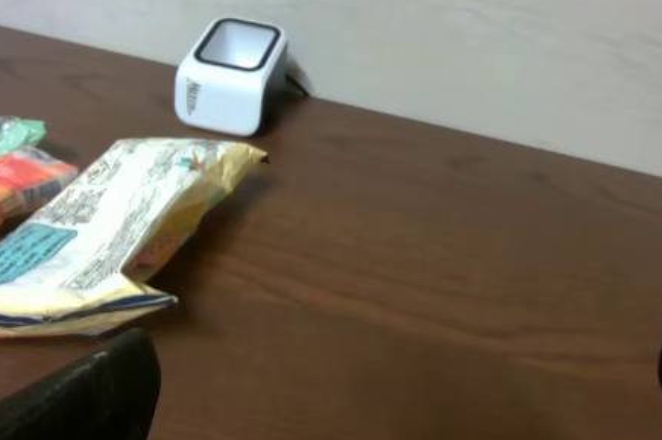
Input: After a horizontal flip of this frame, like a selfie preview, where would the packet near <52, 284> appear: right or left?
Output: Right.
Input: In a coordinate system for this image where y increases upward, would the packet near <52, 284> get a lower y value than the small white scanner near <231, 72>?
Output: Yes.
